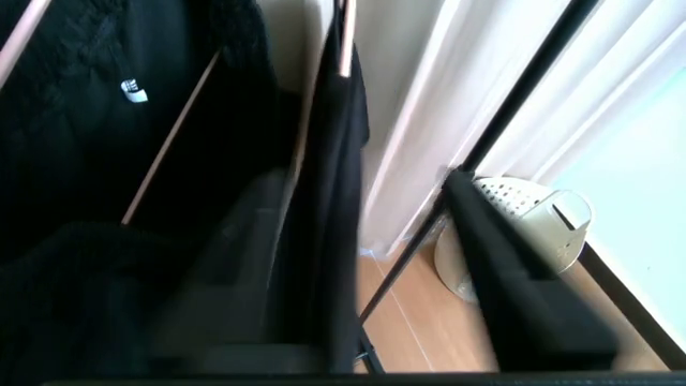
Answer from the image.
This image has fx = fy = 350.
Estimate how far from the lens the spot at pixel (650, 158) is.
Roughly 114.4cm.
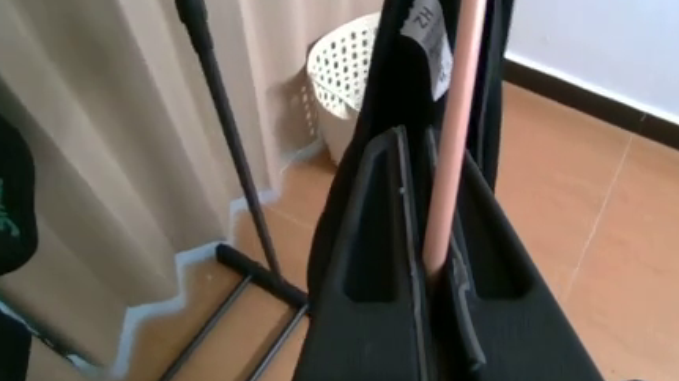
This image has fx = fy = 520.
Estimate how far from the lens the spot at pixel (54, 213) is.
Roughly 94.6cm.
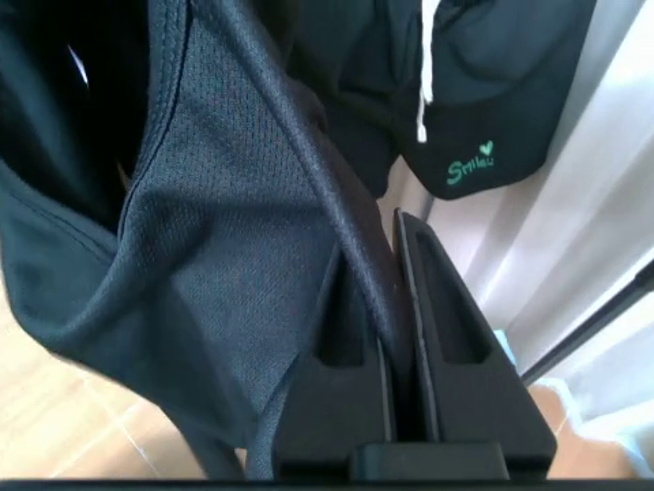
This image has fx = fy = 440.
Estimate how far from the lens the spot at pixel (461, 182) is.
Roughly 73.7cm.
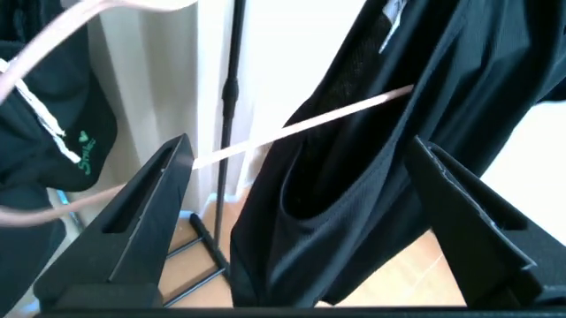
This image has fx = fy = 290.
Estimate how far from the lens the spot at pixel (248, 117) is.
Roughly 106.0cm.
